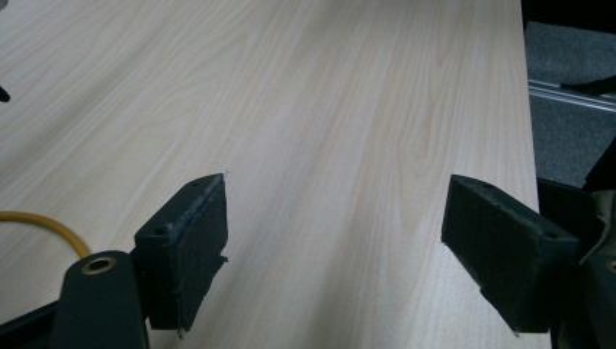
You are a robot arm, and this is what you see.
Operator: i need the depth for pixel 510,297
Tell me briefly.
Robot: Roughly 7.1 cm from the viewpoint.
Operator: Which one is more distant from the lens: pixel 576,87 or pixel 119,118? Answer in a sentence.
Robot: That would be pixel 576,87.
Operator: Guess how far pixel 278,237 is from the lens. Tell me briefly.
Robot: 17.2 cm.
Operator: Are the camera and pixel 195,153 more than 42 cm apart?
Robot: No.
Operator: Please compute the straight-line distance between pixel 172,82 and pixel 278,237. Tell me briefly.
Robot: Estimated: 15.9 cm.
Operator: What's the z-distance of pixel 438,102 from the camera? Answer in a sentence.
Robot: It's roughly 23.0 cm from the lens.
Operator: Pixel 172,82 — depth? Tell me briefly.
Robot: 24.6 cm from the camera.
